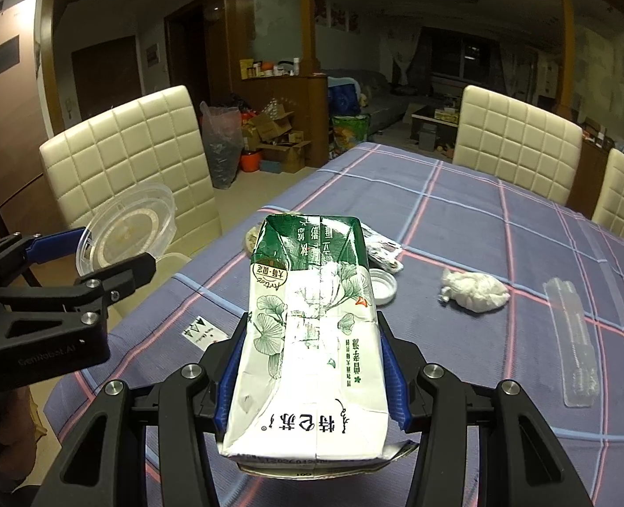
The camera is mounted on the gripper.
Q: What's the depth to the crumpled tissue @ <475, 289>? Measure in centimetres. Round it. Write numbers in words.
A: Twenty-three centimetres.
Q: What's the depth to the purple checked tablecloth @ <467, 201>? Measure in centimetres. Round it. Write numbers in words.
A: Forty-one centimetres.
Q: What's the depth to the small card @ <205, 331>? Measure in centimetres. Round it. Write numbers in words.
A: Twenty-three centimetres.
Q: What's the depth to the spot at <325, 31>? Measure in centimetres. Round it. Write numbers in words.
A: Two hundred ninety-six centimetres.
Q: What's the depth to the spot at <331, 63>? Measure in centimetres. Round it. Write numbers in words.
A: Three hundred thirty-six centimetres.
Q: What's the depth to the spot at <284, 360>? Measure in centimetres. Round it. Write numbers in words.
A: Nine centimetres.
